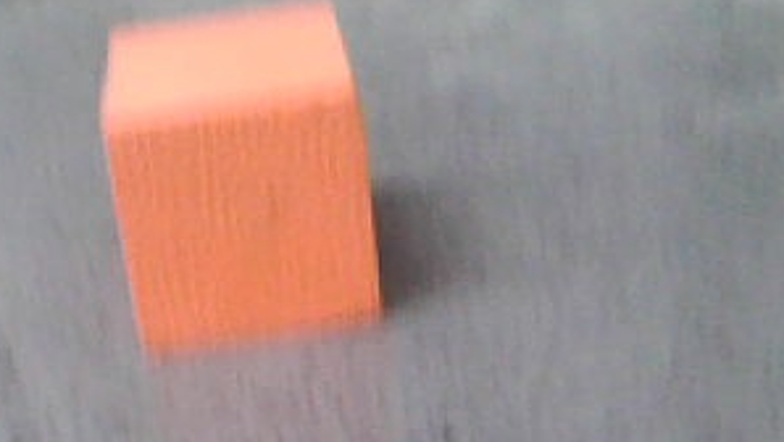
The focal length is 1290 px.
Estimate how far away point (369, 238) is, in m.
0.306
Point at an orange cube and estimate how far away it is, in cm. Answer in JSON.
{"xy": [235, 140], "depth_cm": 29.5}
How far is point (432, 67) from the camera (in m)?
0.474
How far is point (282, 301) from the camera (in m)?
0.314
